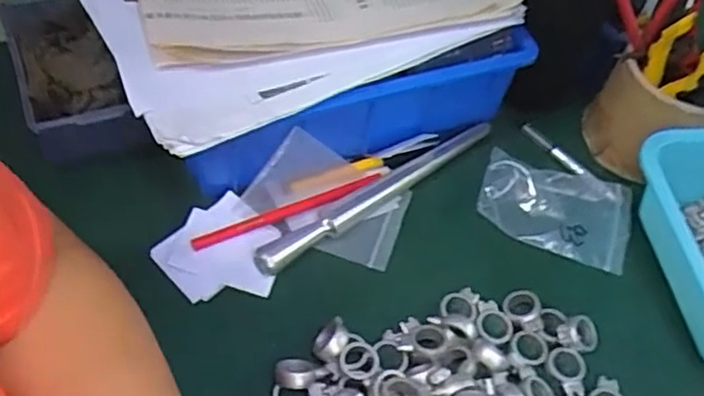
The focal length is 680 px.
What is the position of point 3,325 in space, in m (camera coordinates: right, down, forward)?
(-0.155, 0.057, 0.303)

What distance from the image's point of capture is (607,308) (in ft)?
1.686

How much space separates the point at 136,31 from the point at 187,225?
0.150 metres

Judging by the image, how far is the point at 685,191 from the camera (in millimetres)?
553

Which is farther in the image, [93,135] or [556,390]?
[93,135]

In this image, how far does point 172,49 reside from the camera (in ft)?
1.596

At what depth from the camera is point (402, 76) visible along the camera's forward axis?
519 millimetres

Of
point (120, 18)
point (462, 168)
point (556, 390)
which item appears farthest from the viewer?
point (462, 168)

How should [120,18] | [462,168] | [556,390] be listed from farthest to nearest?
[462,168]
[120,18]
[556,390]

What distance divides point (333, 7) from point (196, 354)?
30.1cm

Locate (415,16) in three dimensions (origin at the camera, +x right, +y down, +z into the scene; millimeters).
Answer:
(50, -142, 531)

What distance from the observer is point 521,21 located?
547 mm

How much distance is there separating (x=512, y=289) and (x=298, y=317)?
0.162m

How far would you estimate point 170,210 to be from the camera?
58.2 centimetres

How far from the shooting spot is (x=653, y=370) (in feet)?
1.604

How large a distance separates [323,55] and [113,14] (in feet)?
0.547

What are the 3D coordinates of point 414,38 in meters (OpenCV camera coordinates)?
(0.049, -0.123, 0.524)

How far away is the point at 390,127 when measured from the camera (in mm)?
569

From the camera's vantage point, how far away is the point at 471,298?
0.497 m

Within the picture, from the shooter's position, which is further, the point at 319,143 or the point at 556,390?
the point at 319,143

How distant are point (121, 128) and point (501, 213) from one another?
308mm

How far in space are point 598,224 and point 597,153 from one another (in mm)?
95
